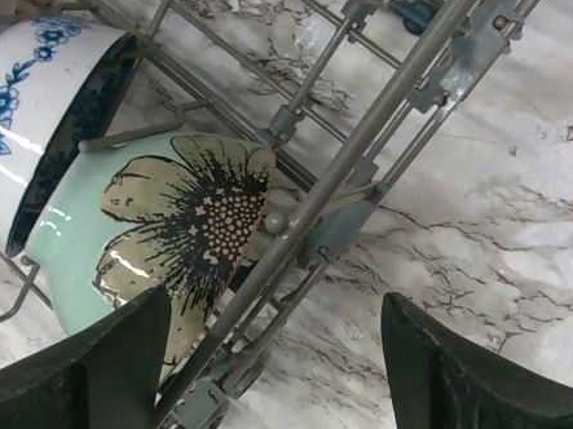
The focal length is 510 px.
Relative to the gripper, how far over to the left or right is the blue-patterned bowl at (x=43, y=91)?
(1) right by 3in (2) left by 3in
Answer: (2) left by 3in
Say the depth of the blue-patterned bowl at (x=43, y=91).
(1) 7in (2) 2in (3) 14in (4) 4in
Answer: (1) 7in
So if I just push forward from here, do I pass within 0.8in of the teal bowl at (x=163, y=208)?
(1) No (2) Yes
Answer: (1) No
